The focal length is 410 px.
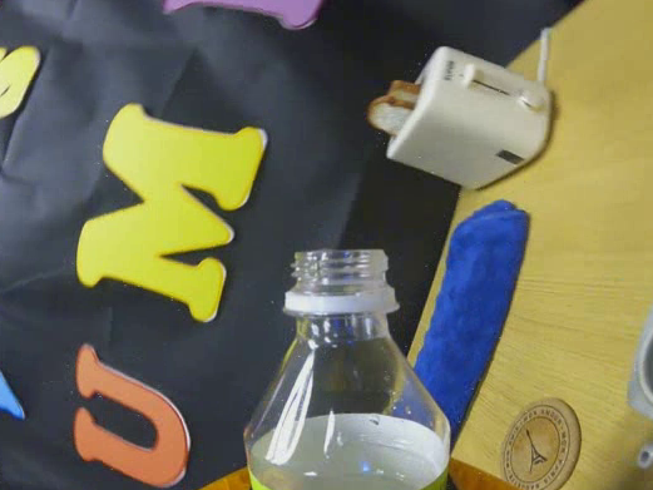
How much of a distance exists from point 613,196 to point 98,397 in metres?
0.790

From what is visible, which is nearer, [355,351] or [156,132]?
[355,351]

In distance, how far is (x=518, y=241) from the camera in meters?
0.356

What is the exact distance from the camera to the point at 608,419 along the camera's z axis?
0.554 feet

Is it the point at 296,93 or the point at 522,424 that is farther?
the point at 296,93

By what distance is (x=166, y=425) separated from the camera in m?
0.564

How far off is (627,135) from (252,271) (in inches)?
18.99

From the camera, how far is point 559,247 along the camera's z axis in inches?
11.55

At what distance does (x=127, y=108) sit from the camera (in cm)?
57.1

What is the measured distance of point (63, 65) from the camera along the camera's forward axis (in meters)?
0.585

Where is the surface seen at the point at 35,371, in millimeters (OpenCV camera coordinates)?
(-577, 254, 598)

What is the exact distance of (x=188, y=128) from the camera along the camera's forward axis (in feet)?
1.849

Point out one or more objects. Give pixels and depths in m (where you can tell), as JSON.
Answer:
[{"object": "green-labelled water bottle", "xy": [345, 430]}, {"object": "folded blue cloth", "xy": [474, 303], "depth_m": 0.380}, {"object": "round coaster", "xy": [542, 446], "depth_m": 0.211}, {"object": "white toaster", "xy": [468, 114], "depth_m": 0.352}]

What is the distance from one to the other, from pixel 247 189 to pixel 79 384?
1.634 ft

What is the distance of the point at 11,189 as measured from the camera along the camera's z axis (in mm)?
586

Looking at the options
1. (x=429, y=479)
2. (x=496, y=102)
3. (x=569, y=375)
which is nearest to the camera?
(x=429, y=479)

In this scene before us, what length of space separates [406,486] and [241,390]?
0.528 m

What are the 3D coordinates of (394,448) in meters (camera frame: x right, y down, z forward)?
(0.016, 0.054, 0.082)
